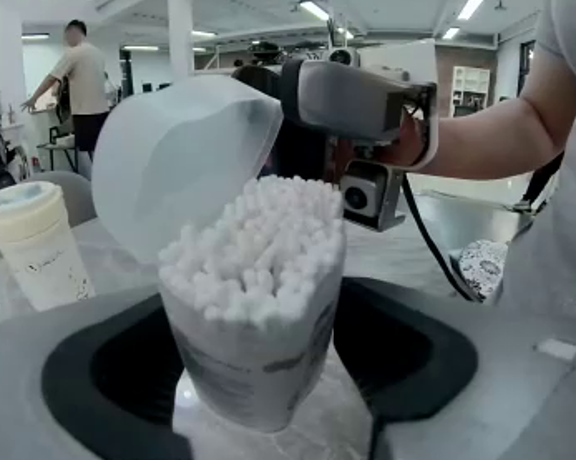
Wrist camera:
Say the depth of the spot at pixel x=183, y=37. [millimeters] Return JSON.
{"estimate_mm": 2404}

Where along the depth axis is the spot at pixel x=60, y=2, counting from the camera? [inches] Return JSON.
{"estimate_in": 78.6}

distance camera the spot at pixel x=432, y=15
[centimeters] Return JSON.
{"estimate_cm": 352.0}

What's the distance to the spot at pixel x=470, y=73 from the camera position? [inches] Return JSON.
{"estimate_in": 174.0}

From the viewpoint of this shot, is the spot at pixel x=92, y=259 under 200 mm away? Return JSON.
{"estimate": false}

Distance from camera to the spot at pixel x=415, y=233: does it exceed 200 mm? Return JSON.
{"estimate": true}

